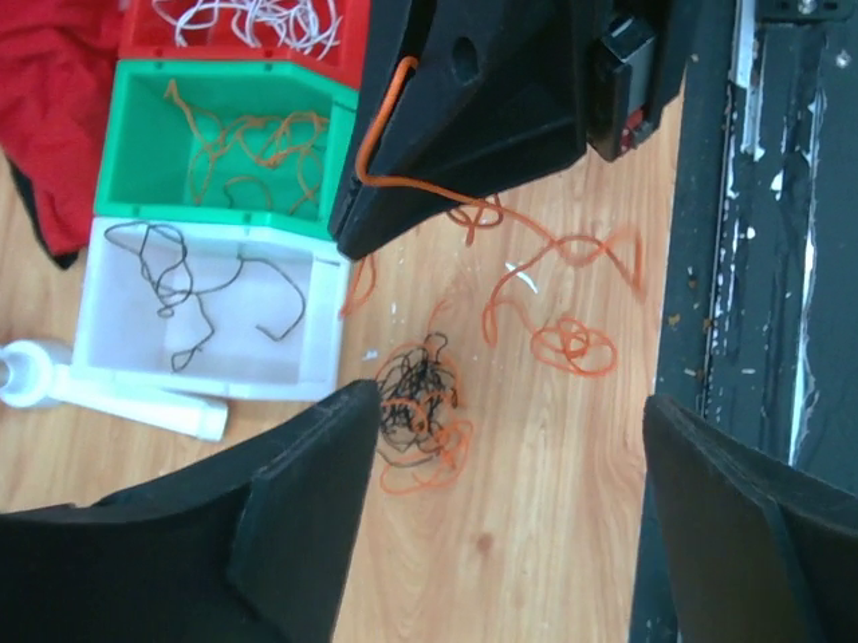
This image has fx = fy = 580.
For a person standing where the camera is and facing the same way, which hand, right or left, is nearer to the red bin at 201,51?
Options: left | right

left

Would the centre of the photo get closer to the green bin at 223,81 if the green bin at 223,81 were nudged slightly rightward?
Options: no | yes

yes

